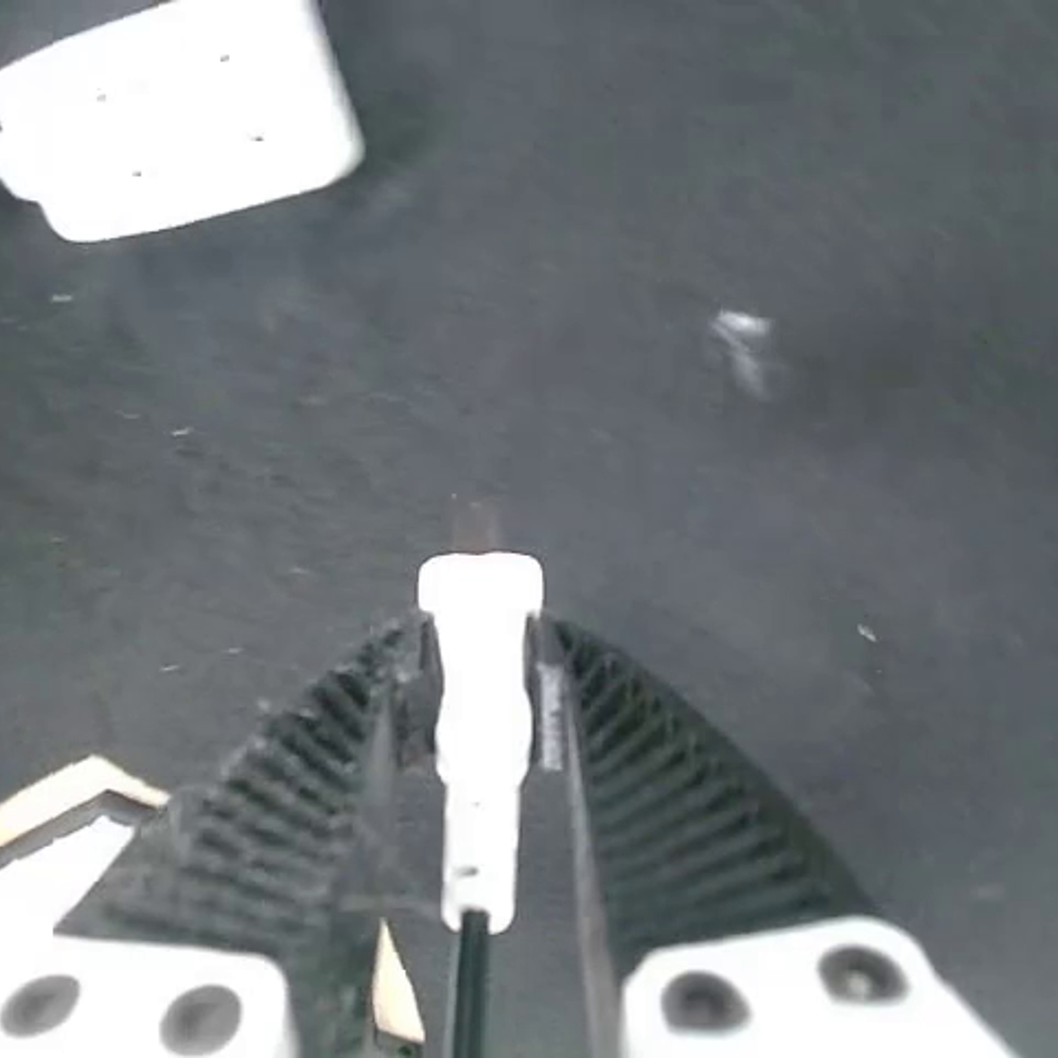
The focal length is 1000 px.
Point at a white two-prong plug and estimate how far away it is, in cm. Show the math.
Location: (477, 602)
Opposite edges: (435, 742), (534, 742)
Size in the image = 534 − 435 = 99 px
Physical size ≈ 1.2 cm
Depth = focal length × physical size ÷ size in the image = 1000 × 1.2 ÷ 99 = 12.1 cm
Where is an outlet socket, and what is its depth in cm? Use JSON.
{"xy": [175, 122], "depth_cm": 16.0}
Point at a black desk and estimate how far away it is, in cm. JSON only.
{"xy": [900, 397], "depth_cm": 19.3}
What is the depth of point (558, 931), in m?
0.257
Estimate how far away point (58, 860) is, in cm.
25.1
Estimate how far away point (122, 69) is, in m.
0.156
